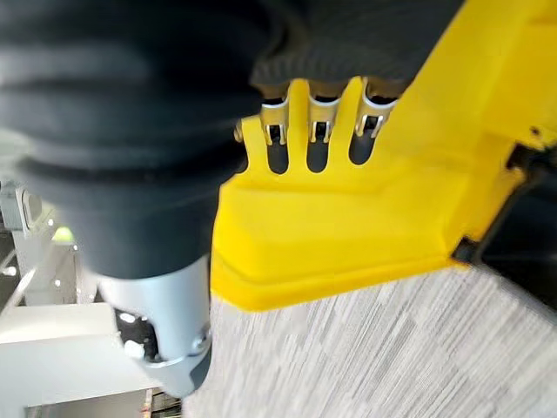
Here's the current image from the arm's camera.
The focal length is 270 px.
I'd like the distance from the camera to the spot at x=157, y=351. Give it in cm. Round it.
10 cm
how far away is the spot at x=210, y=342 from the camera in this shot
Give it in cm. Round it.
11 cm
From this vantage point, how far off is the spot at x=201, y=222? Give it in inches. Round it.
3 in
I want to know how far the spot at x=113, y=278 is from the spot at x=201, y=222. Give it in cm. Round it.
3 cm
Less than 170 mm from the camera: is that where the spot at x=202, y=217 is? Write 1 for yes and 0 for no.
1
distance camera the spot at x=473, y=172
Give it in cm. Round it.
18 cm
